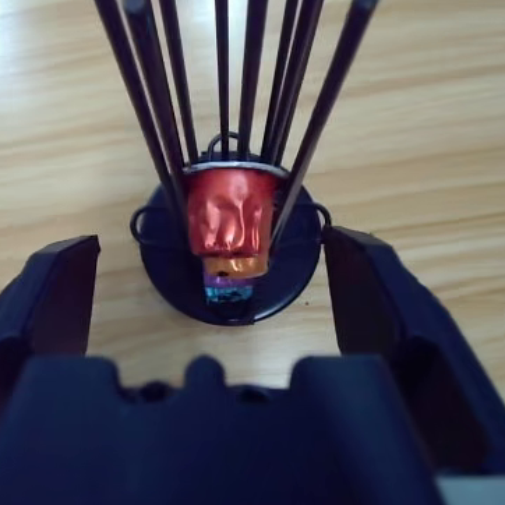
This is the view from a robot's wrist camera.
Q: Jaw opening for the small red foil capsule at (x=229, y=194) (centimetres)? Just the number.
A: 2.7
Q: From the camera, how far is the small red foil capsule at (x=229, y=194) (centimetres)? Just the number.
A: 12.5
